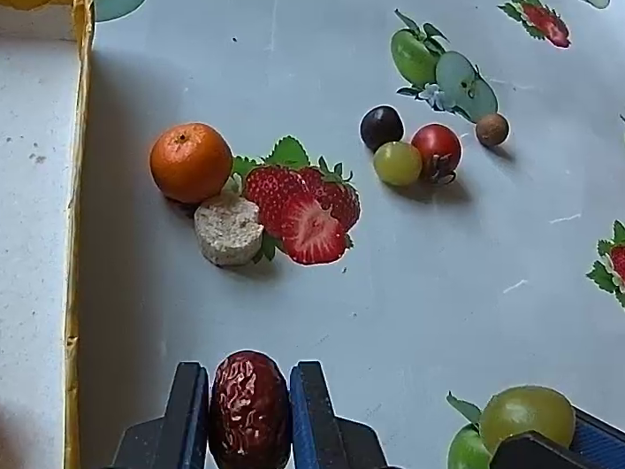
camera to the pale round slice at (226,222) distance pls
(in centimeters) 22.9
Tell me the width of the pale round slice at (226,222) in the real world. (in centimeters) 2.8
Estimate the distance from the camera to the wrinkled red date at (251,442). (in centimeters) 11.0
